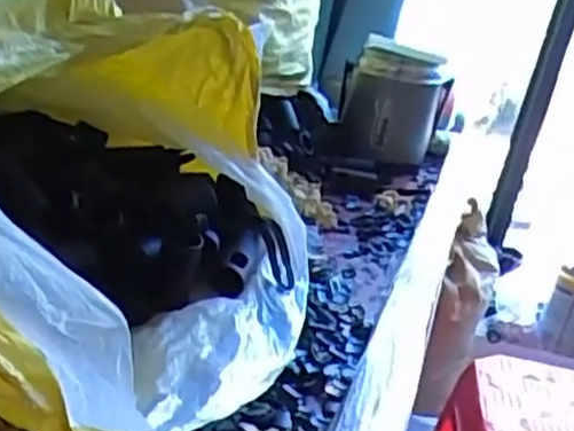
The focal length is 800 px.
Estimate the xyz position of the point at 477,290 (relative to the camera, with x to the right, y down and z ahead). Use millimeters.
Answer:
(369, 151, 1639)

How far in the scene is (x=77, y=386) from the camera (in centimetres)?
38.0

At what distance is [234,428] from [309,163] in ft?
2.29

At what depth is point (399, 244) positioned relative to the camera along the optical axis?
0.99 m

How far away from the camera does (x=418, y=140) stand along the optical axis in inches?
53.11

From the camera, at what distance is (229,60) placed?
2.316 feet

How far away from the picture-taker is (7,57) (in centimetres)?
55.2

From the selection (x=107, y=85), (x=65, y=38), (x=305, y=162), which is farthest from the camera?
(x=305, y=162)

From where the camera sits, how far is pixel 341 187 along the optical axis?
116.1 centimetres

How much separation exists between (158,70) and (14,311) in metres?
0.36

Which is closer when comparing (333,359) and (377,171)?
(333,359)

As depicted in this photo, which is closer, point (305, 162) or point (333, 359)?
point (333, 359)

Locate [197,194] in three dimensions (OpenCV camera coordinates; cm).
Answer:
(-7.7, -1.8, 69.3)

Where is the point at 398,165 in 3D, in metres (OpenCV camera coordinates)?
(0.170, -0.075, 1.313)

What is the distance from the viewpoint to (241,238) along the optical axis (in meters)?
0.69

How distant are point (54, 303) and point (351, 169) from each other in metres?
0.86

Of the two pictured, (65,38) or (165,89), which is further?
(165,89)

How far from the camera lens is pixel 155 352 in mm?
554

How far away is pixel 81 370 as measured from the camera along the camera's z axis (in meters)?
0.37

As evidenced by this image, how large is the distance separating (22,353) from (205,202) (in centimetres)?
30.5

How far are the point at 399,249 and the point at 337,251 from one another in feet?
0.28

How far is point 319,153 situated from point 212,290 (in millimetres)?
589

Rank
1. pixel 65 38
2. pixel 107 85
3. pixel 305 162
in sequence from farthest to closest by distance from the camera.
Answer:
1. pixel 305 162
2. pixel 107 85
3. pixel 65 38
